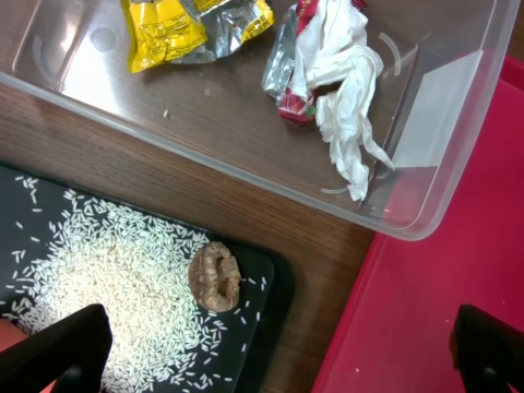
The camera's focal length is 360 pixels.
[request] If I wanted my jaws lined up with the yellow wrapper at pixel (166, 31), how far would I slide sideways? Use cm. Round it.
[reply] left 8 cm
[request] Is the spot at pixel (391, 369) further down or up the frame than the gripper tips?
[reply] down
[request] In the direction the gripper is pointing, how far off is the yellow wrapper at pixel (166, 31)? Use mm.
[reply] around 206 mm
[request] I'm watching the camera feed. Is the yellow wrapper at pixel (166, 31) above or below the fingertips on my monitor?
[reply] above
